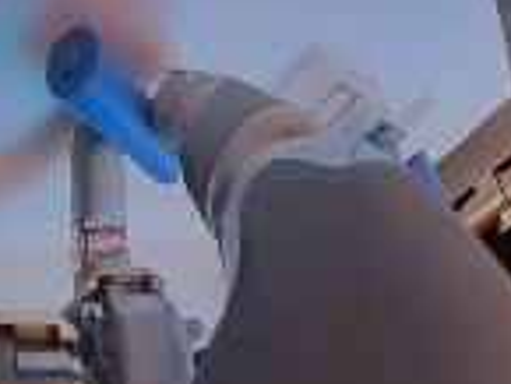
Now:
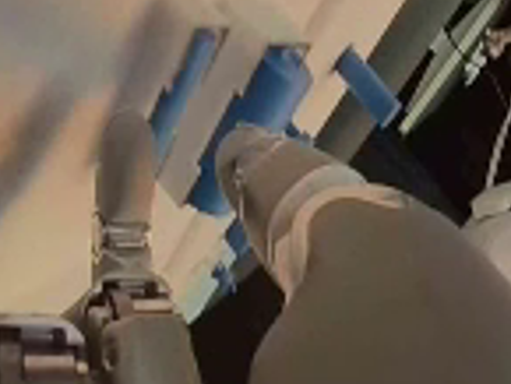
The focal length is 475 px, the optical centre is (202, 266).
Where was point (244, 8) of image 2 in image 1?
[366, 84]
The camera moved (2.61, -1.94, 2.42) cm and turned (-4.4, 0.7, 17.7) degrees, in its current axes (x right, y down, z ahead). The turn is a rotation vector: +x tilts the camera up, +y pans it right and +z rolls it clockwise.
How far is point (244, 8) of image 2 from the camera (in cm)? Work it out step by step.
In image 1: (366, 84)
Lens distortion: too large to triangulate
Depth by eye: about 14.5 cm
